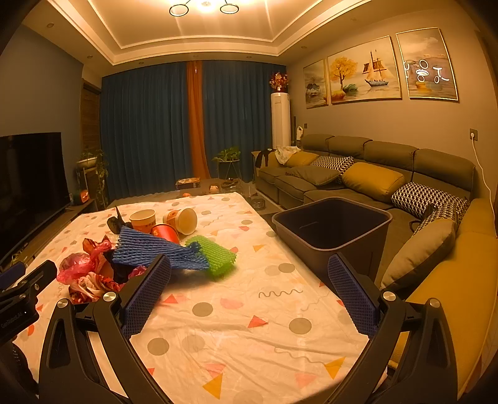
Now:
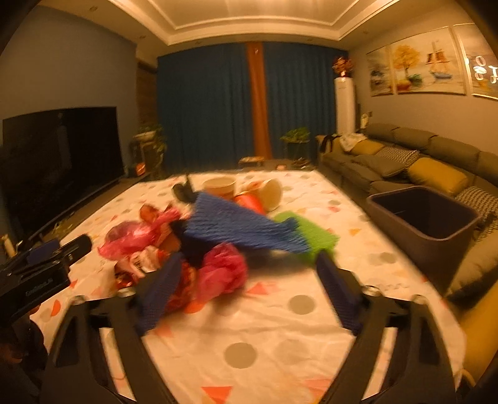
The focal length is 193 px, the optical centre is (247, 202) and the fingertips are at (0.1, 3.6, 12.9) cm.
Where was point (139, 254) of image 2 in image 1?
[84, 278]
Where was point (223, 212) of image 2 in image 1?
[140, 242]
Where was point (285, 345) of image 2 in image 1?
[189, 338]
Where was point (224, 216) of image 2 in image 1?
[141, 245]
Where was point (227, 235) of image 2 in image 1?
[144, 260]
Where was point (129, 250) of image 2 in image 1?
[77, 275]
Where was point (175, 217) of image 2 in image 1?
[107, 248]
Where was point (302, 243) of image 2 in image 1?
[203, 262]
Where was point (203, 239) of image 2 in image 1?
[126, 263]
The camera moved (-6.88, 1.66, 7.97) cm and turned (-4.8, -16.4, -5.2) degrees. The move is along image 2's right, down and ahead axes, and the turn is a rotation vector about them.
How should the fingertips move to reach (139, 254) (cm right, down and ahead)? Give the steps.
Match in image 1: (84, 278)
Lens distortion: too large to triangulate
Depth by eye ≈ 20.1 cm
Right of the camera ≈ -13.2 cm
Down from the camera ≈ 6.3 cm
Offset = (right, down, depth) − fingertips = (-13.2, 6.3, 20.1) − (0.1, 3.6, 12.9) = (-13.3, 2.7, 7.2) cm
Between the fingers? no
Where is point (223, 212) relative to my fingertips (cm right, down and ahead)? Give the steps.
Match in image 1: (140, 242)
Lens distortion: too large to triangulate
Depth by eye ≈ 26.6 cm
Right of the camera = (x − centre x) × depth / focal length = (223 − 247) × 26.6 / 193 = -3.3 cm
Down from the camera = (y − centre y) × depth / focal length = (212 − 202) × 26.6 / 193 = 1.4 cm
Offset = (right, down, depth) − fingertips = (-3.3, 1.4, 26.6) − (0.1, 3.6, 12.9) = (-3.4, -2.2, 13.7) cm
Between the fingers? no
